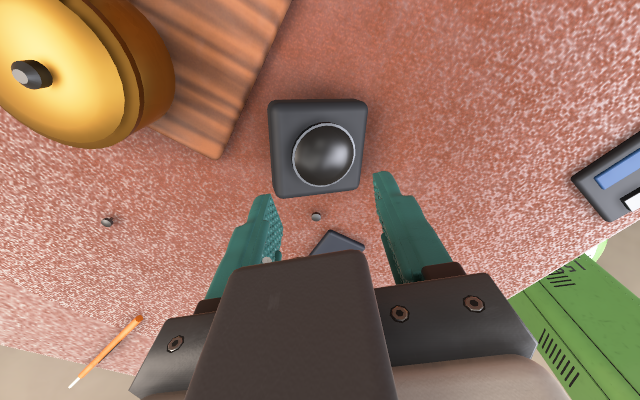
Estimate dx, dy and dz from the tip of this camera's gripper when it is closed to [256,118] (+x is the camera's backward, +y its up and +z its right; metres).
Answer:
(-0.104, 0.085, -0.068)

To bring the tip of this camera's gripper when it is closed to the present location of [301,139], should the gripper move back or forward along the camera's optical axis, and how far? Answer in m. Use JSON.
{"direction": "forward", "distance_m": 0.056}

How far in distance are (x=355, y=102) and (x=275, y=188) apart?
107mm

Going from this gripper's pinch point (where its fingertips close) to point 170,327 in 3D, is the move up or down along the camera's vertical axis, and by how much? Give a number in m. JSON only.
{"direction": "down", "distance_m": 0.036}

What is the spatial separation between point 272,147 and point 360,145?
0.083m

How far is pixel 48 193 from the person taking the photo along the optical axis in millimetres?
311

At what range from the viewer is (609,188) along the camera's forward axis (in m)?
0.294

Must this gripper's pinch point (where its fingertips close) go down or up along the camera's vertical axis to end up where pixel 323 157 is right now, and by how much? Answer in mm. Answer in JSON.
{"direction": "up", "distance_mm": 38}

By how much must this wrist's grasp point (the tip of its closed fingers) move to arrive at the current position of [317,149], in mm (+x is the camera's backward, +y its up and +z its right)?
(-58, 44, -5)

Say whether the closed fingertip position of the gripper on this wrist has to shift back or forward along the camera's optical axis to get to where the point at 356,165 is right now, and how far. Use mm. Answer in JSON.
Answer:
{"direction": "forward", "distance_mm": 94}

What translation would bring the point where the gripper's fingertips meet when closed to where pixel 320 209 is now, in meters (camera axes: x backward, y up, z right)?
(-0.166, -0.011, -0.002)

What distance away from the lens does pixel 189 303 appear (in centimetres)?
43.0

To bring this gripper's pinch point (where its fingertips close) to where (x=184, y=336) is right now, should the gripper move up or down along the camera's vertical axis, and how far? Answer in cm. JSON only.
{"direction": "down", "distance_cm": 3.7}

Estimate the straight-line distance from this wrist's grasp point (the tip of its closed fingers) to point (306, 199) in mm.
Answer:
159

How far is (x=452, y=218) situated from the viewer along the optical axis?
33.3 centimetres

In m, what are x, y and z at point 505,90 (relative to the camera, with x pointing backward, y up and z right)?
(-0.247, 0.106, 0.180)

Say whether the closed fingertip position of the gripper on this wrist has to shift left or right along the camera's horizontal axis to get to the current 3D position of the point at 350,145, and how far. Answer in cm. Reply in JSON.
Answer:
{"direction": "right", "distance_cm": 2.4}

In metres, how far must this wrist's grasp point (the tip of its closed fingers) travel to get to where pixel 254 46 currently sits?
0.154

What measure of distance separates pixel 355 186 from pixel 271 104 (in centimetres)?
11.4

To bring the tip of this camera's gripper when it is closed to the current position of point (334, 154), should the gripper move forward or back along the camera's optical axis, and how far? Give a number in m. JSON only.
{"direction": "forward", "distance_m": 0.065}
